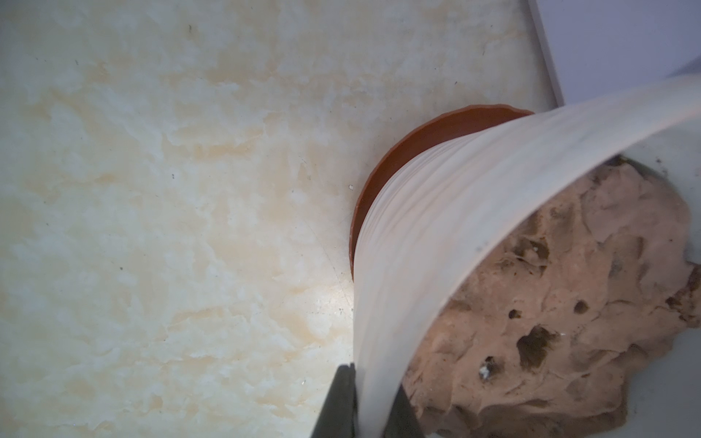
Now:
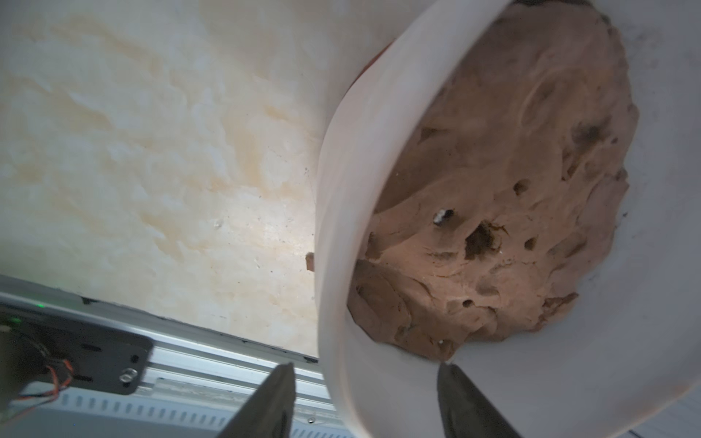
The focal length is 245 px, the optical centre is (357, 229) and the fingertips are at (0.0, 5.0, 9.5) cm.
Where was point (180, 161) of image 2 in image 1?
[260, 355]
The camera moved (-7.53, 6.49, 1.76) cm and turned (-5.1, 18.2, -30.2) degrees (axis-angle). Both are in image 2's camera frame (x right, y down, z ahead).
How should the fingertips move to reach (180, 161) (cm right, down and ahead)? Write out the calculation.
Match in image 1: (260, 355)
Lens distortion: small, but non-square pixels can throw off triangulation
Depth ≈ 19.1 cm
Right of the camera ≈ -13.8 cm
Down from the camera ≈ -5.0 cm
Offset = (right, down, depth) - fingertips = (-13.8, -5.0, 19.1) - (0.0, 5.0, 9.5) = (-13.8, -10.0, 9.6) cm
Between the fingers? no
